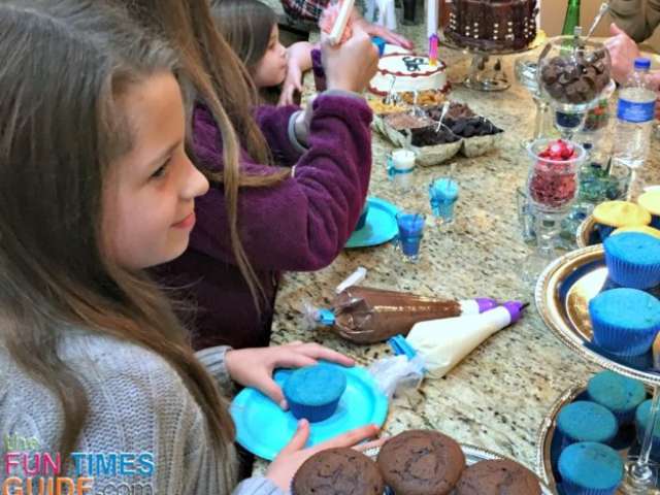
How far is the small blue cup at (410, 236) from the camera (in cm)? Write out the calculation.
Opposite edges: (411, 213), (411, 260)
Actual size ≈ 8.3 cm
Size in pixels = 260 − 213 = 47 px
Focal length ≈ 750 px
Depth = focal length × actual size ÷ size in pixels = 750 × 8.3 ÷ 47 = 132.4 cm
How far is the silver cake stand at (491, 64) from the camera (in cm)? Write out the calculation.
Opposite edges: (443, 44), (545, 40)
Actual size ≈ 28.7 cm
Size in pixels = √((545 − 443)² + (44 − 40)²) = 102 px
Depth = focal length × actual size ÷ size in pixels = 750 × 28.7 ÷ 102 = 211.0 cm
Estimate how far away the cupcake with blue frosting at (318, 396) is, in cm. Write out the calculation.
Opposite edges: (281, 387), (346, 387)
Actual size ≈ 8.5 cm
Size in pixels = 346 − 281 = 65 px
Depth = focal length × actual size ÷ size in pixels = 750 × 8.5 ÷ 65 = 98.1 cm
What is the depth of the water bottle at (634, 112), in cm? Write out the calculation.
Opposite edges: (641, 56), (632, 168)
Actual size ≈ 24.0 cm
Size in pixels = √((641 − 632)² + (168 − 56)²) = 112 px
Depth = focal length × actual size ÷ size in pixels = 750 × 24.0 ÷ 112 = 160.7 cm
